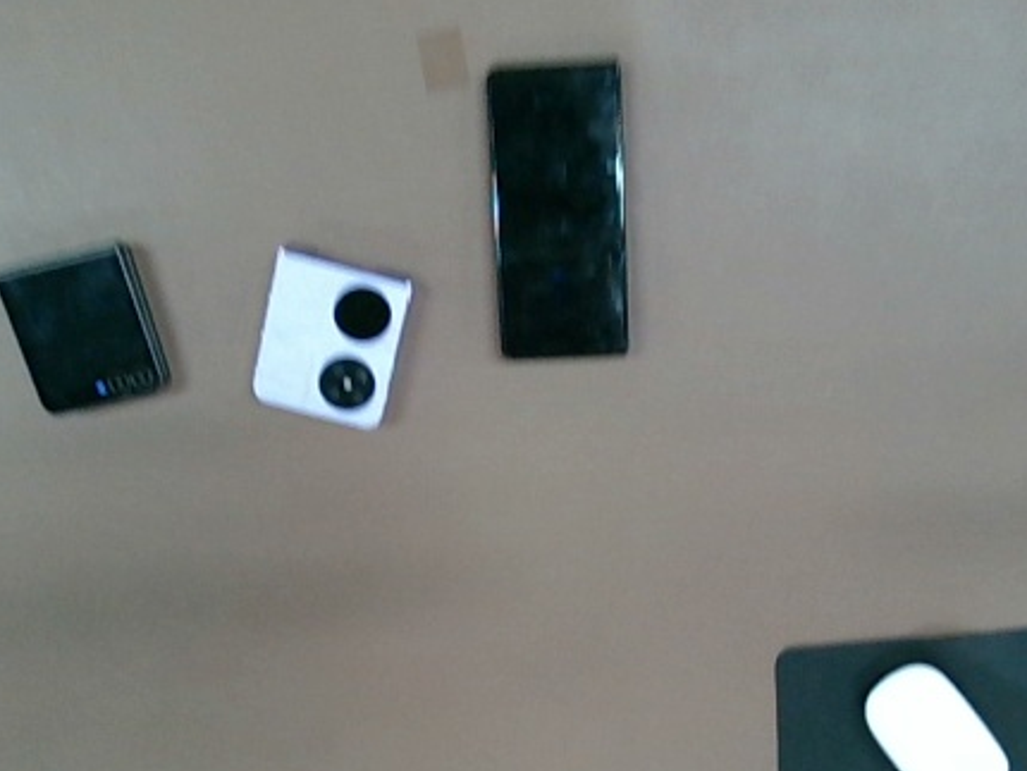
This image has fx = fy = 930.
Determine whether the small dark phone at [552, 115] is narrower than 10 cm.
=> yes
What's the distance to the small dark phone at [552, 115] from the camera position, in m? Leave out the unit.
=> 0.491
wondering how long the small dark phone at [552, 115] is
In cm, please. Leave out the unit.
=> 15.2
